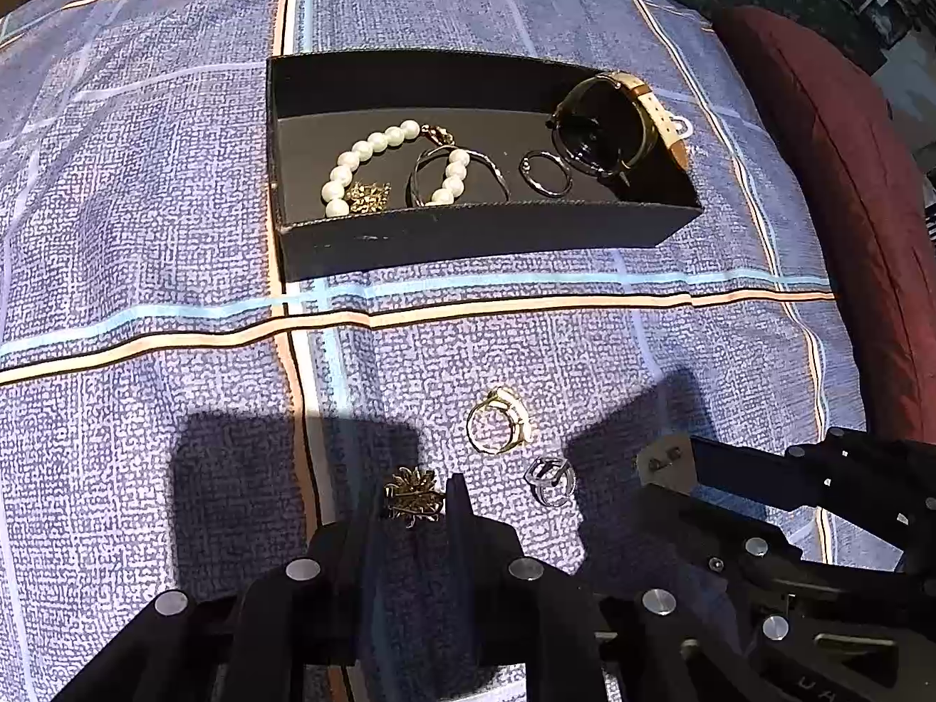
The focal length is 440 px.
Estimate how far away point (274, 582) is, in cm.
7.6
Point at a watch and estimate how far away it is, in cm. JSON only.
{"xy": [608, 123], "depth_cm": 20.0}
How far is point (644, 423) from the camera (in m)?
0.18
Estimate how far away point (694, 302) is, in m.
0.22
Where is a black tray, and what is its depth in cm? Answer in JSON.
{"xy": [489, 236], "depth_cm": 17.3}
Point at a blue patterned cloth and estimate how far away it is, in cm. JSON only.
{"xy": [97, 251], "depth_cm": 15.1}
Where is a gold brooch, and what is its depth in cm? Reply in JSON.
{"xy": [412, 497], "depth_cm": 15.0}
